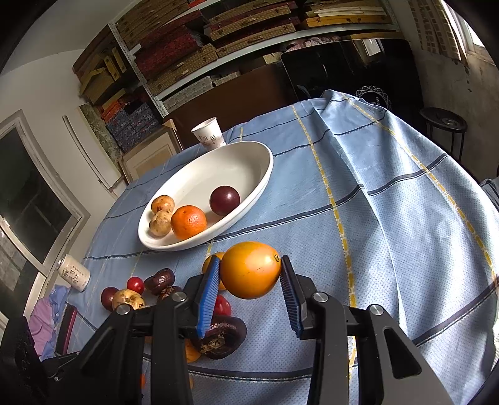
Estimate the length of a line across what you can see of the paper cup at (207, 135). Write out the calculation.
Physical size: about 6.1 cm
Endpoints: (198, 140), (220, 129)
Apparent size = sqrt((220 - 198)^2 + (140 - 129)^2) = 25 px
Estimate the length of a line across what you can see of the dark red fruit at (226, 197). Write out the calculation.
Physical size: about 4.0 cm
Endpoints: (211, 210), (236, 189)
Apparent size = sqrt((236 - 211)^2 + (210 - 189)^2) = 33 px
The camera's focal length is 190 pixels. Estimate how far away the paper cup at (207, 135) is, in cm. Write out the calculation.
Distance from the camera = focal length * physical size / apparent size = 190 * 6.1 / 25 = 46.4 cm
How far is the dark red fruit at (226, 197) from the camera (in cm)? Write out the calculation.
Distance from the camera = focal length * physical size / apparent size = 190 * 4.0 / 33 = 23.0 cm
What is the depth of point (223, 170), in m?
0.370
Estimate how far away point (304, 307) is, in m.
0.073
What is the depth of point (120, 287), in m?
0.257
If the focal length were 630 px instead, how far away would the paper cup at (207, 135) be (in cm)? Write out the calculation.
Distance from the camera = focal length * physical size / apparent size = 630 * 6.1 / 25 = 153.7 cm
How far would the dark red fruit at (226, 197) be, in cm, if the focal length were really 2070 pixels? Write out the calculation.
Distance from the camera = focal length * physical size / apparent size = 2070 * 4.0 / 33 = 250.9 cm
